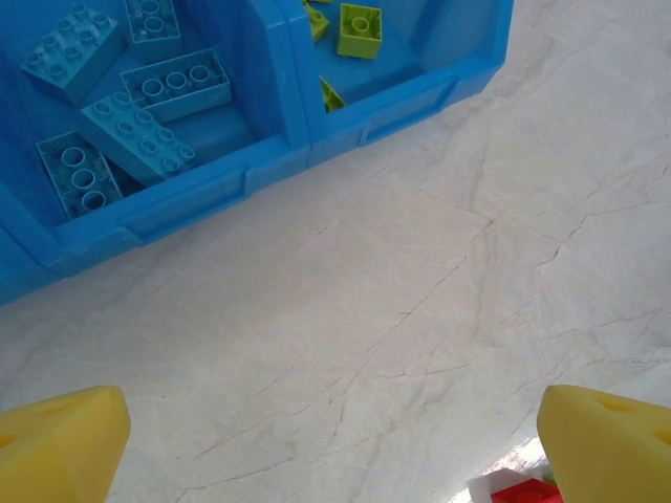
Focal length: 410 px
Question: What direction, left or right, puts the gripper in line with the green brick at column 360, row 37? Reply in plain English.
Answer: Going by the photo, right.

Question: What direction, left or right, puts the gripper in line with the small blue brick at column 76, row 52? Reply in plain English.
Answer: Going by the photo, left.

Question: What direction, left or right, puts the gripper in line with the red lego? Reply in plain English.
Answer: Going by the photo, right.

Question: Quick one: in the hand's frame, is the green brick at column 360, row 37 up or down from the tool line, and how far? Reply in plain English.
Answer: Shift 0.083 m up.

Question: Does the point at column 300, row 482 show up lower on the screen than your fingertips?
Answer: Yes.

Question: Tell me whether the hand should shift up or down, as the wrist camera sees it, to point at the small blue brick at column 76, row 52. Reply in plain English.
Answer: Up from the camera's view.

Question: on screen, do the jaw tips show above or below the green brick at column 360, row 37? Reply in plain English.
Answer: The jaw tips appear below the green brick at column 360, row 37 in the camera image.

